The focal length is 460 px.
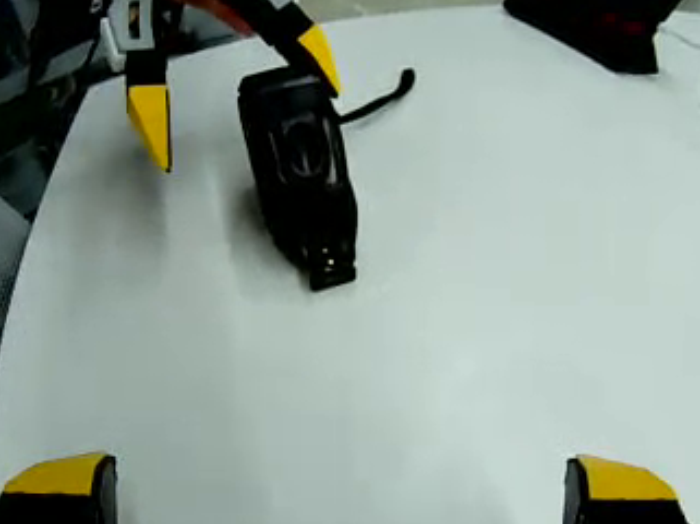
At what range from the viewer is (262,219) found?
270 mm

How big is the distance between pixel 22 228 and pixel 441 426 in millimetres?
325

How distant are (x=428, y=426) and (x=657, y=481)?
104 millimetres

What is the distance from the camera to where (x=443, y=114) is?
34.1 cm

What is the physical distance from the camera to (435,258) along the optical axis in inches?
9.45

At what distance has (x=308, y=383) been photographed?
0.196m

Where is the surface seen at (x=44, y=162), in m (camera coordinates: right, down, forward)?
(-0.883, -0.274, 1.103)

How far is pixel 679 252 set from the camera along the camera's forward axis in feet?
0.744

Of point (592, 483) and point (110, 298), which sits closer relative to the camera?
point (592, 483)

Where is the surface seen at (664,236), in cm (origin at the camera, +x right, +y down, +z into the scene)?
(19.3, -1.2, 23.6)

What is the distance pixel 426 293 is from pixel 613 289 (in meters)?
0.102

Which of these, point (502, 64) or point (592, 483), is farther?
point (502, 64)

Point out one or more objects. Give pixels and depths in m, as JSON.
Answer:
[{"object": "tape measure", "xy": [297, 169], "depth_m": 0.207}]

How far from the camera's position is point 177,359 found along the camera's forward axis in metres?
0.207

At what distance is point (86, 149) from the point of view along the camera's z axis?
36.1 centimetres

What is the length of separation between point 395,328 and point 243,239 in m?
0.105

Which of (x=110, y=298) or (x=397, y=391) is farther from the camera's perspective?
(x=110, y=298)

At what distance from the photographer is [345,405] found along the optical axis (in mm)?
187
